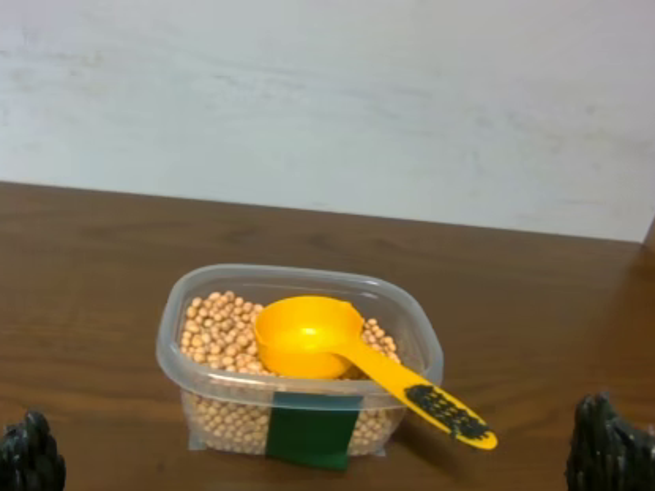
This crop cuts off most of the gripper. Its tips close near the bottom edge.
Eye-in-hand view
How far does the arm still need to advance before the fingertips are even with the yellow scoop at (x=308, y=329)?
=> About 199 mm.
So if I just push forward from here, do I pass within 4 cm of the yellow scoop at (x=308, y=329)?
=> Nope.
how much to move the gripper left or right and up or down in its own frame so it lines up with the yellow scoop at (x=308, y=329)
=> Right by 3 mm, then down by 84 mm.
